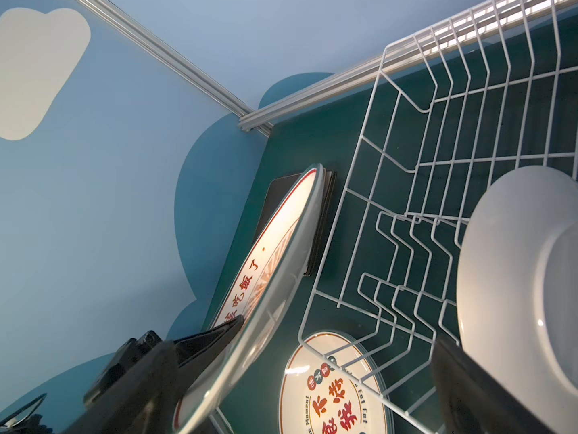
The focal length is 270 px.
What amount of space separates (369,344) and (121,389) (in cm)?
38.8

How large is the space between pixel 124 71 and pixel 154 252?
0.455 metres

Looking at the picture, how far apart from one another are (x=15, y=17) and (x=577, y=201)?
0.979m

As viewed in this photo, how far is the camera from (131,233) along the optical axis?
0.740 meters

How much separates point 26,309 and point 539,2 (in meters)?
1.030

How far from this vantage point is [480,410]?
6.8 cm

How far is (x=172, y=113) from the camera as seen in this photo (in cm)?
77.9

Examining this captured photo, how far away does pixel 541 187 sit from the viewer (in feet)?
0.647

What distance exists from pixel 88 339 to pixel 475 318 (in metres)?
0.832

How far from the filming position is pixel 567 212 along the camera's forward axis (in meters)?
0.193

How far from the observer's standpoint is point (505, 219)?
187 millimetres

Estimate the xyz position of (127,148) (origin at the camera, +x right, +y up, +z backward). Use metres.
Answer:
(-0.425, 0.173, -0.720)

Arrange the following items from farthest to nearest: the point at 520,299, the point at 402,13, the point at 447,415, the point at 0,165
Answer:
the point at 0,165
the point at 402,13
the point at 520,299
the point at 447,415

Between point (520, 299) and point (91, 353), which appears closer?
point (520, 299)

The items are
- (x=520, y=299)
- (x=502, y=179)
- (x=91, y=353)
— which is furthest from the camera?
(x=91, y=353)

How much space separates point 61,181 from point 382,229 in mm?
721

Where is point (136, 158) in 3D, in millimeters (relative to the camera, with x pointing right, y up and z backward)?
(-408, 151, -733)

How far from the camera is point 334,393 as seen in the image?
0.422 metres

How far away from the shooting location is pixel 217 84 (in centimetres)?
82.0

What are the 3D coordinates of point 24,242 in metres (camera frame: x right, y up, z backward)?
(-0.574, -0.048, -0.617)

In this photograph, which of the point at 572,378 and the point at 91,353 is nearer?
the point at 572,378

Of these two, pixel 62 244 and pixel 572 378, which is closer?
pixel 572 378

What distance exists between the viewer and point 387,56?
0.457 meters
